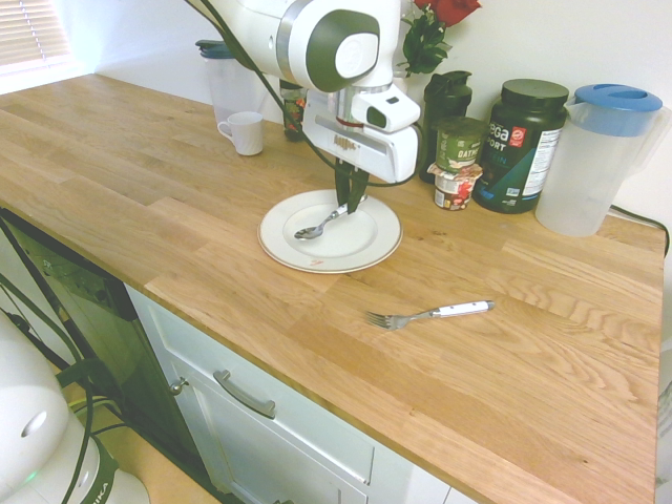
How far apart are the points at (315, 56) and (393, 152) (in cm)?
17.2
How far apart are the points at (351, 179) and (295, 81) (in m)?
0.206
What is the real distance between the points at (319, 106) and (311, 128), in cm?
4.4
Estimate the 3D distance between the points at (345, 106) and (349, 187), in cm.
14.5
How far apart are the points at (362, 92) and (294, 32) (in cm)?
12.9
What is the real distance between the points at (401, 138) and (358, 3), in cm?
16.6
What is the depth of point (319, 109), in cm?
62.3
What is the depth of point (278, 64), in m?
0.471
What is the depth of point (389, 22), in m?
0.492
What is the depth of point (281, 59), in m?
0.461
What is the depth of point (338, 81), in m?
0.460
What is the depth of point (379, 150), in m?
0.578
